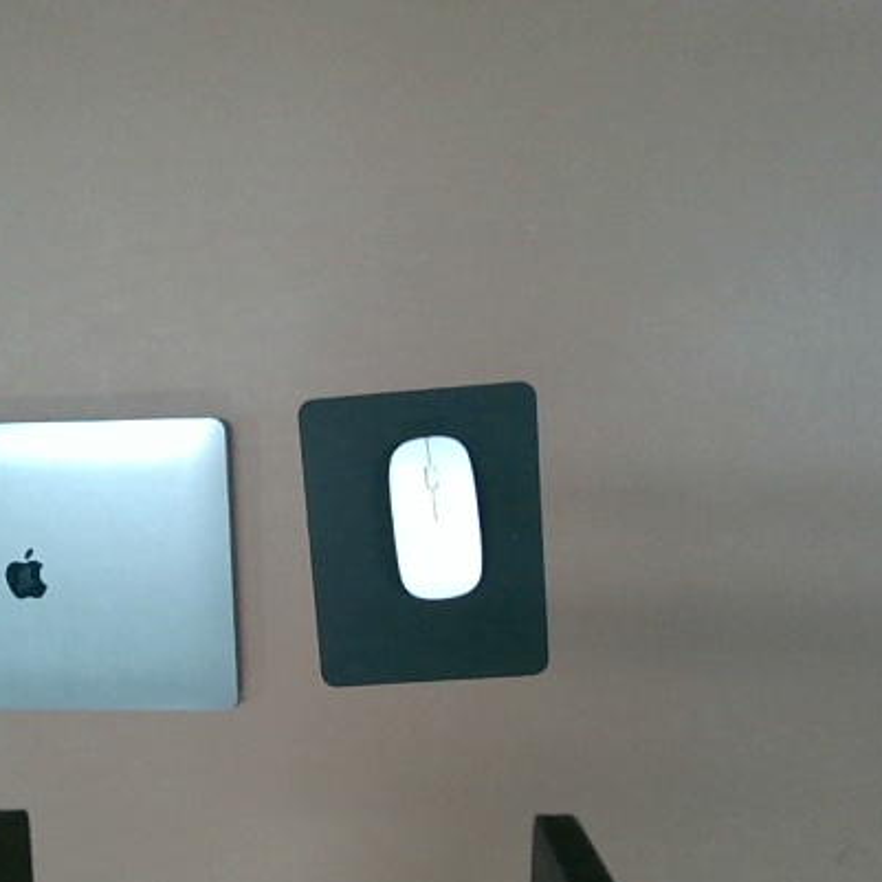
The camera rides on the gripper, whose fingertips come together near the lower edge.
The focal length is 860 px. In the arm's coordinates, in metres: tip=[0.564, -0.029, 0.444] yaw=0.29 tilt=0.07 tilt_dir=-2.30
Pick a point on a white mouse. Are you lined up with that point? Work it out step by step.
White mouse: at (436, 517)
Going straight down, the gripper lands at: (357, 546)
Gap right in the image ≈ 0.055 m
Gap up in the image ≈ 0.022 m
Image right, in the arm's axes = (cos(yaw), sin(yaw)) = (cos(0.29), sin(0.29)) = (0.958, 0.286)
Image up, in the arm's axes = (-sin(yaw), cos(yaw)) = (-0.286, 0.958)
Move = gap right · image right + gap up · image up = 0.055 · (0.958, 0.286) + 0.022 · (-0.286, 0.958) = (0.046, 0.037) m
Target = tip + move = (0.564, -0.029) + (0.046, 0.037) = (0.610, 0.008) m
Length of the move = √(0.046² + 0.037²) = 0.059 m
Lined up (within 0.02 m)? 0.059 ≥ 0.02, so no
